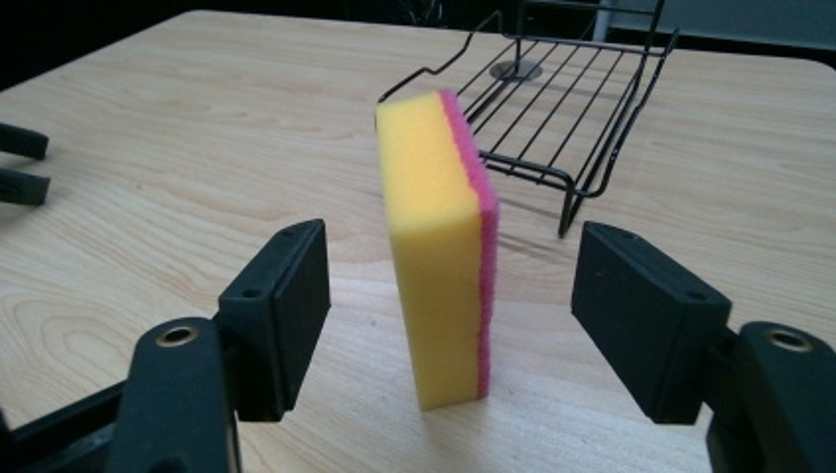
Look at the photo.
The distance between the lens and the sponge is 11.4 cm.
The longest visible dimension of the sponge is 12.4 cm.
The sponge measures 2.8 cm across.
